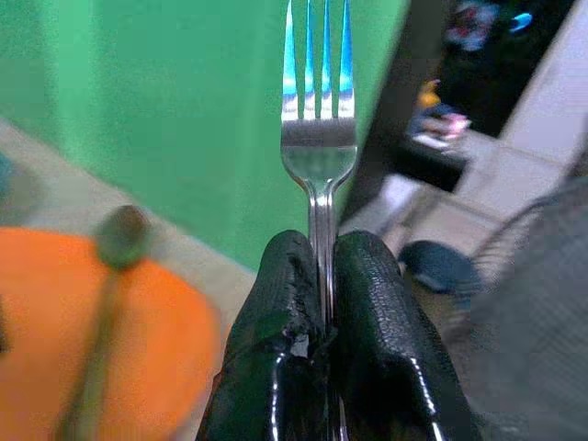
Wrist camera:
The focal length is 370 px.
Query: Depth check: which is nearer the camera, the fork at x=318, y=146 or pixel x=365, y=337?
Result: Pixel x=365, y=337.
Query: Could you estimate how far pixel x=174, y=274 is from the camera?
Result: ~31.4 cm.
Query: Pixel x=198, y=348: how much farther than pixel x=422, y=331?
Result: ~19.0 cm.
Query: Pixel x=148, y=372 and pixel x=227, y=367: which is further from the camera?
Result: Pixel x=148, y=372.
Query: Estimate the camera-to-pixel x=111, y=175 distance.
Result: ~37.1 cm.
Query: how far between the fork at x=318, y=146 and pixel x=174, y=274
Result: ~23.8 cm.
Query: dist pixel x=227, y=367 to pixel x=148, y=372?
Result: ~20.4 cm.
